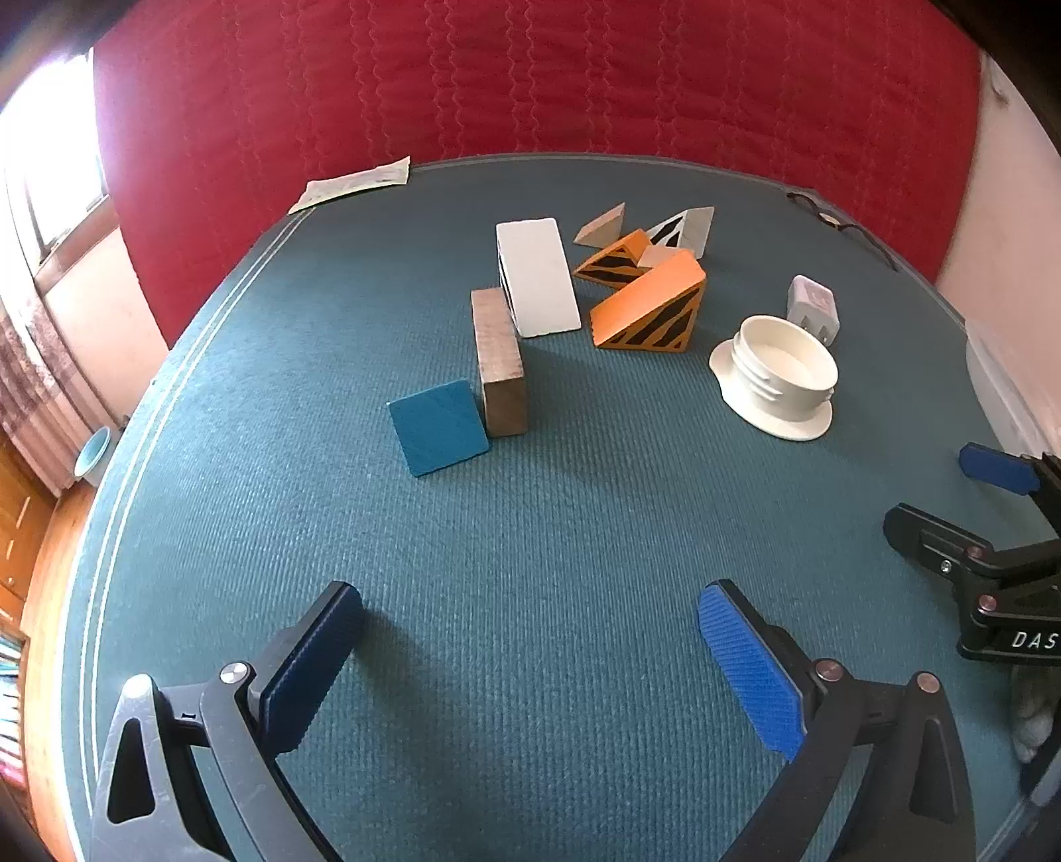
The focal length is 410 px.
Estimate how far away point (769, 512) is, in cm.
12.8
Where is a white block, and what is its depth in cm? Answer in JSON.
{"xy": [536, 280], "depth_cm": 17.7}
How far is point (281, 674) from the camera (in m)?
0.065
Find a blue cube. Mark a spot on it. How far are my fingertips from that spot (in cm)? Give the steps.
Where the fingertips would meet: at (532, 573), depth ≈ 13.1 cm
Blue cube: at (436, 423), depth ≈ 13.7 cm
Ahead = object depth - fingertip depth = 13.7 - 13.1 = 0.6 cm
Right of the fingertips ≈ -3.3 cm
Down from the fingertips ≈ -4.9 cm
Straight-line distance = sqrt(ahead^2 + right^2 + down^2) = sqrt(0.6^2 + (-3.3)^2 + (-4.9)^2) = 5.9 cm
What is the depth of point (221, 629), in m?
0.104
